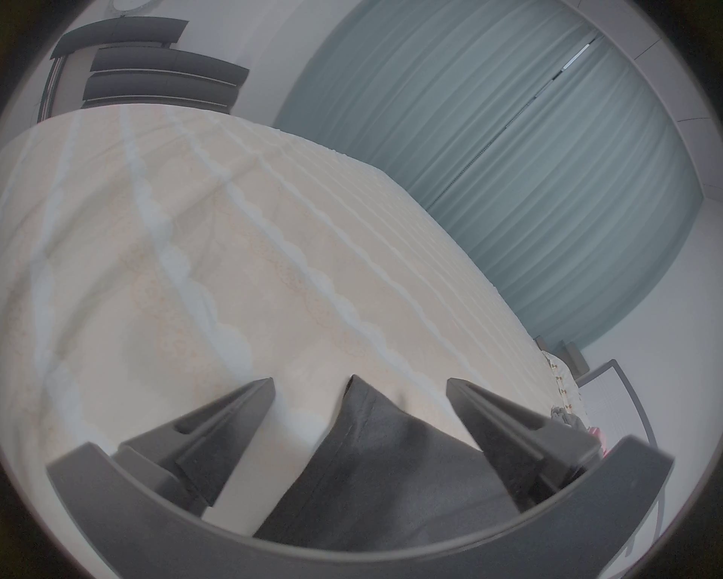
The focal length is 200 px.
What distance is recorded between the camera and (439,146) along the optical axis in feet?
3.359

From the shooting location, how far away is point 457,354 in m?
0.206

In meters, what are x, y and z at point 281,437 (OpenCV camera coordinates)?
(-0.034, 0.064, 0.069)

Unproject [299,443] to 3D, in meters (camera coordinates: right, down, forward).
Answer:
(-0.027, 0.069, 0.071)

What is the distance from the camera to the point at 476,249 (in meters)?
1.152

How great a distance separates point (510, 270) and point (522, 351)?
0.853 meters

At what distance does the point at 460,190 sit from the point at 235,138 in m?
1.248

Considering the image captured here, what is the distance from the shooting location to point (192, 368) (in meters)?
0.063

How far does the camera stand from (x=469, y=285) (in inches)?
19.16

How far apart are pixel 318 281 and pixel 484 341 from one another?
30.4cm

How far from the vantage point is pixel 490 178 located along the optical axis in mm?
967

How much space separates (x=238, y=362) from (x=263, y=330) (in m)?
0.021

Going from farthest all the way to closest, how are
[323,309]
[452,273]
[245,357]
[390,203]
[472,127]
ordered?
[472,127] → [390,203] → [452,273] → [323,309] → [245,357]

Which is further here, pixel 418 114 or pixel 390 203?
pixel 418 114

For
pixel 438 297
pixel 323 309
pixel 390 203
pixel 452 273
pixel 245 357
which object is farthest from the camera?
pixel 390 203

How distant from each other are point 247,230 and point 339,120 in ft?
5.507

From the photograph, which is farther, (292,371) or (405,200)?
(405,200)

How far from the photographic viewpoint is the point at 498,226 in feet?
3.435

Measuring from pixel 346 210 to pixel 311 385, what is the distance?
0.778 feet

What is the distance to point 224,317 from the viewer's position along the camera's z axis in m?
0.085

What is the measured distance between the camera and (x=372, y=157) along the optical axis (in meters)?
1.226

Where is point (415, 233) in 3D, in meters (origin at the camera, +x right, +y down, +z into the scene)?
(0.133, -0.135, 0.451)

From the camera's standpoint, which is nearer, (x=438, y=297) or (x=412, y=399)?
(x=412, y=399)
